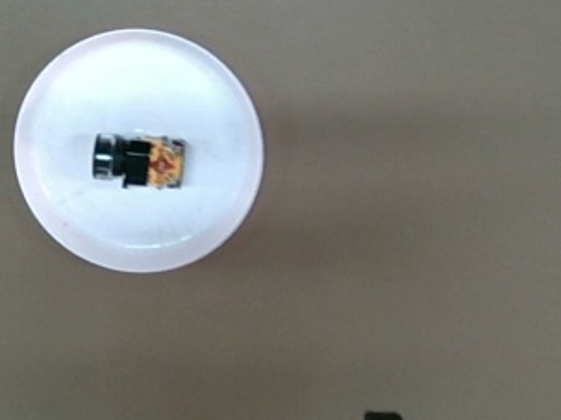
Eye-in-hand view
Along the viewing direction, how far away is the switch? No need to be exact. Don't guess: give "skip" if it isn't shown.
=> Estimated at 514 mm.
Pixel (x=534, y=235) — depth? No need to be exact.
=> Roughly 582 mm.
Find the depth of pixel (x=497, y=395). No need to be exact.
=> About 611 mm from the camera.
